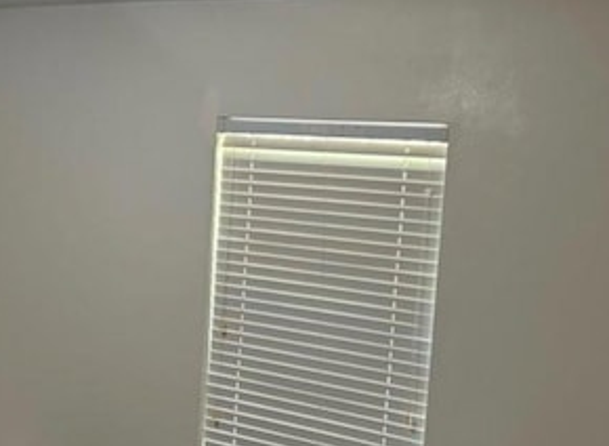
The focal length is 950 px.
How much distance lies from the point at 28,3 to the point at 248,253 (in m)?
1.43

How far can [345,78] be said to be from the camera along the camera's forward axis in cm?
323

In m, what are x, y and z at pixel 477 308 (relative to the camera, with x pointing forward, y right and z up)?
(3.03, 0.54, -0.27)

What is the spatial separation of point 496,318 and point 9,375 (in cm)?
214

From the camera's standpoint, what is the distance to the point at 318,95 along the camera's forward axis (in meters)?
3.27

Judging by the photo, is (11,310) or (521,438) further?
(11,310)

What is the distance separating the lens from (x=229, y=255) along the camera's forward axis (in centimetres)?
349

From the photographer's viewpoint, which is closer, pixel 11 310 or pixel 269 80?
pixel 269 80

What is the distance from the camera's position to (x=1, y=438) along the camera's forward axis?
3.99 meters

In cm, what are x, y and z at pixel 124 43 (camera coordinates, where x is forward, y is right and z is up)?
(367, -70, 70)

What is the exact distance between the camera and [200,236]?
352 centimetres

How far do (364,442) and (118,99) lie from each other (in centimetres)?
161

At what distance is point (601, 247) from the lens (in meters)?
2.85

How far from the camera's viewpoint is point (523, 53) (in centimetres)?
295

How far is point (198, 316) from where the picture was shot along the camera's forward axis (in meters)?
3.52

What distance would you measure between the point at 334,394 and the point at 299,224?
24.0 inches

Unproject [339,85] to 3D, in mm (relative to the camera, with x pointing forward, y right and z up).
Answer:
(3238, 112, 460)

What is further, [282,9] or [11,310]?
[11,310]

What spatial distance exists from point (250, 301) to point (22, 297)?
112cm

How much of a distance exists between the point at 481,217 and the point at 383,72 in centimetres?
58

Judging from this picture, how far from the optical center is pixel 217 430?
3.53 metres
